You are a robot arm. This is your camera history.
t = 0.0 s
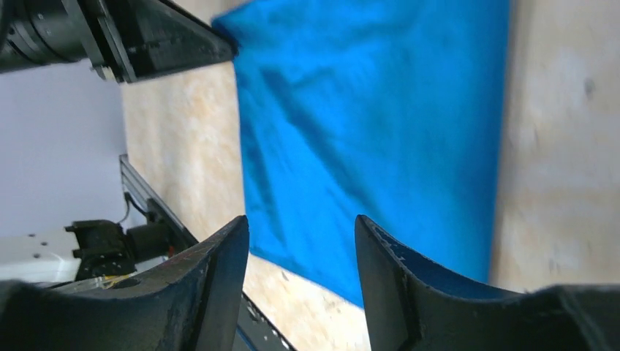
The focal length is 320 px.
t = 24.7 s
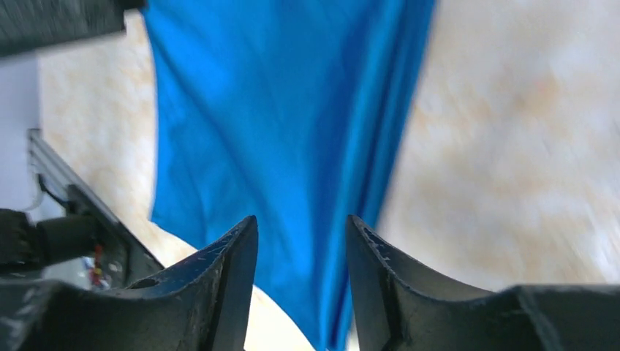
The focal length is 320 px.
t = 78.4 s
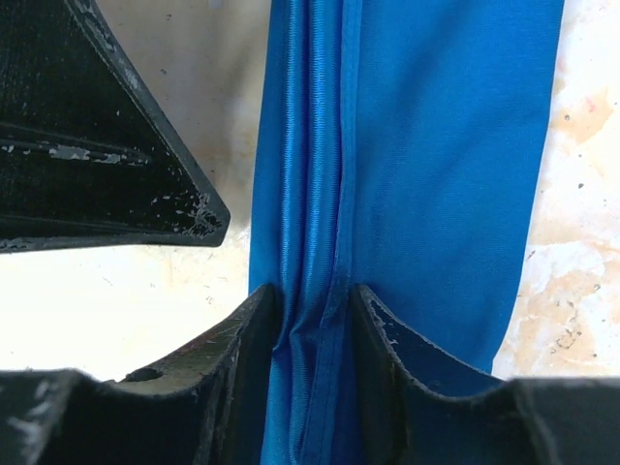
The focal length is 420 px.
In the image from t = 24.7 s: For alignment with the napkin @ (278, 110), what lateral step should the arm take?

0.019 metres left

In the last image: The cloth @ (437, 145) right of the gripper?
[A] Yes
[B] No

[A]

